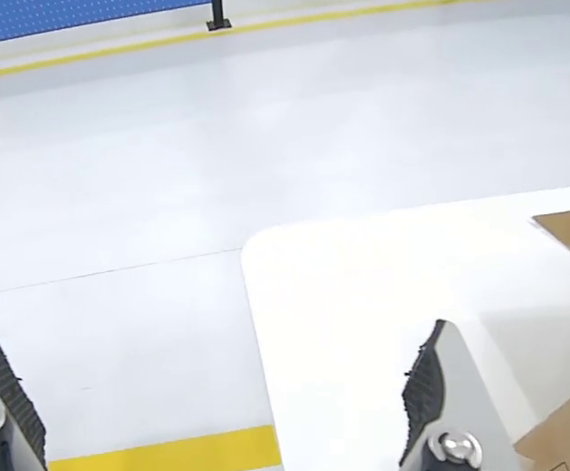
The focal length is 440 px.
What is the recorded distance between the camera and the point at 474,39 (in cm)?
244.8

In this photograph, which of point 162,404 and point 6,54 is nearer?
point 162,404

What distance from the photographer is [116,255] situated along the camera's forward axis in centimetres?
135.5

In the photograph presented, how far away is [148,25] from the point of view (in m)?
2.547

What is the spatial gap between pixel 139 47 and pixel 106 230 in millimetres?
1475

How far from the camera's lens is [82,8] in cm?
238.8

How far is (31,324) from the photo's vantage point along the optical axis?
114.7 cm

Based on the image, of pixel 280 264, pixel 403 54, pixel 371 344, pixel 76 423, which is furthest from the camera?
pixel 403 54

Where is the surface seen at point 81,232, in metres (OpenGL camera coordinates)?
(-0.696, 0.018, -1.425)

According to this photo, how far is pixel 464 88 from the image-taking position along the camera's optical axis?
2.093 metres

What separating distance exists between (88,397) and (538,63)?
2.393 m

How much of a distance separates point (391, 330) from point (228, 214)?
1.150 meters

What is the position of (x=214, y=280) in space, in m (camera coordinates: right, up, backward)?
(-0.209, -0.134, -1.294)

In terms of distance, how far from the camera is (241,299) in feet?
4.098

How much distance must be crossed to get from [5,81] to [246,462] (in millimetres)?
2367

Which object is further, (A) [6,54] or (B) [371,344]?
(A) [6,54]

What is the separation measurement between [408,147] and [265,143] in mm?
537

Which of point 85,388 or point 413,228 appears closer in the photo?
point 413,228

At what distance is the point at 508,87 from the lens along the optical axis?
6.909 ft

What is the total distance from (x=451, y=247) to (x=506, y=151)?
4.820ft

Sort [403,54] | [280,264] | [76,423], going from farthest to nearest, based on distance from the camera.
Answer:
1. [403,54]
2. [76,423]
3. [280,264]

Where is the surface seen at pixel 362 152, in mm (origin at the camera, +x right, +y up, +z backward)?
(282, 303, -1756)

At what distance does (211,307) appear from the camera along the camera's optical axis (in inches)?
48.18
